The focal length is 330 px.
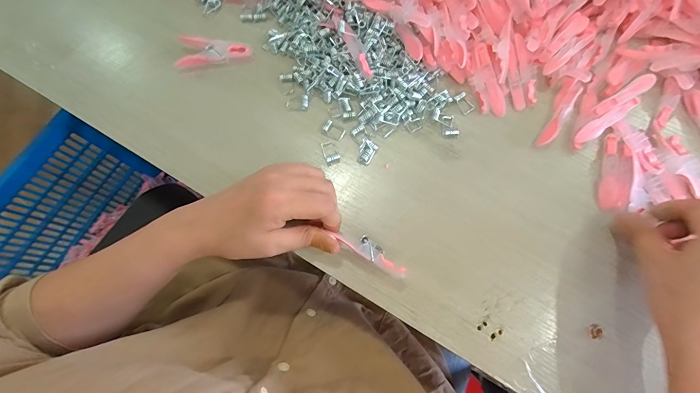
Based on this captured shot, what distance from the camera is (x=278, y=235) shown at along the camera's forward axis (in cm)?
25.2

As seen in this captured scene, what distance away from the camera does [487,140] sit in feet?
1.063

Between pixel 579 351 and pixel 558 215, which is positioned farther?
pixel 558 215

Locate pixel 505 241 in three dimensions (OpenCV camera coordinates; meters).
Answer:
(0.140, 0.041, 0.293)

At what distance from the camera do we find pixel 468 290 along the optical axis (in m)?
0.279

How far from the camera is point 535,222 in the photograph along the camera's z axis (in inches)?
11.76

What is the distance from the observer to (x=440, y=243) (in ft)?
0.959

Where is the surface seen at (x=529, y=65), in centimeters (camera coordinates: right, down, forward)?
(18.4, -13.4, 33.4)

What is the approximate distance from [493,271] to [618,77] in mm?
241

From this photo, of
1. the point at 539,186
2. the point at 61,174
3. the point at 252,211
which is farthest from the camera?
the point at 61,174

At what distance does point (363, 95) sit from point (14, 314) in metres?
0.345

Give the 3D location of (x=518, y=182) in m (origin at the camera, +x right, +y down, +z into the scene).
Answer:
(0.162, -0.014, 0.311)

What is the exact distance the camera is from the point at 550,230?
0.296 m

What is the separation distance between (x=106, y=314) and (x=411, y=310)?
254 millimetres

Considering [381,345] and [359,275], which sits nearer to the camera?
[359,275]

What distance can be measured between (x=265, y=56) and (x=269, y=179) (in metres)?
0.174

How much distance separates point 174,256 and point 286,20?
274mm

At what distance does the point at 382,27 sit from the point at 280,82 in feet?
0.390

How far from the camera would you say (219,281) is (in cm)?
40.6

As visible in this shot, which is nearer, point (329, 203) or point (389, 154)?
point (329, 203)

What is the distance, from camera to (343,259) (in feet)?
0.942

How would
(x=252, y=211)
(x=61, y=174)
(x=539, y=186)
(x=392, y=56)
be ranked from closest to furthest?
(x=252, y=211)
(x=539, y=186)
(x=392, y=56)
(x=61, y=174)

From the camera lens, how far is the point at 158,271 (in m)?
0.266
